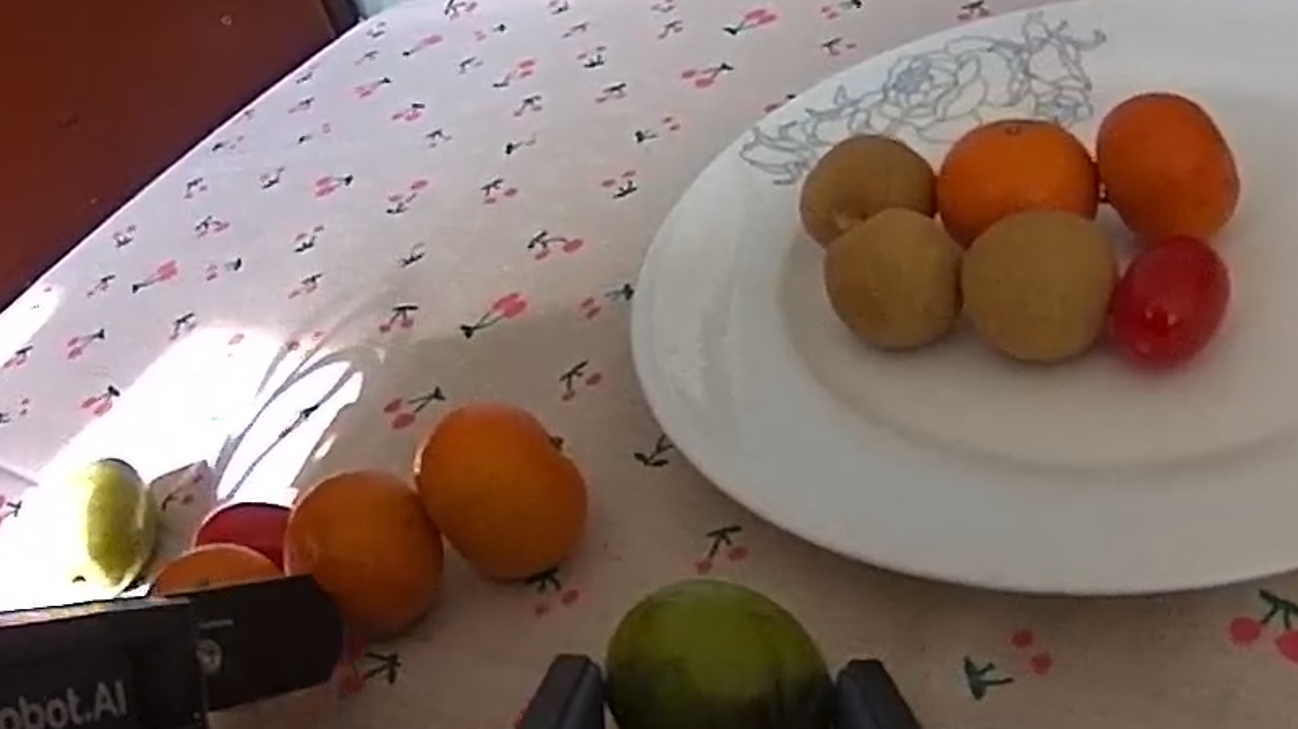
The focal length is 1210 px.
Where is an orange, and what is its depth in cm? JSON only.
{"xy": [1020, 164], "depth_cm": 23.1}
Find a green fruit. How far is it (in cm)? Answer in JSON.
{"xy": [723, 699], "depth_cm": 13.9}
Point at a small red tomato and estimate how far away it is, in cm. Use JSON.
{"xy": [1174, 297], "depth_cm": 19.9}
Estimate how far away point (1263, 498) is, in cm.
16.9
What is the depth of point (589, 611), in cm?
21.3
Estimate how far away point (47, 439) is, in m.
0.317
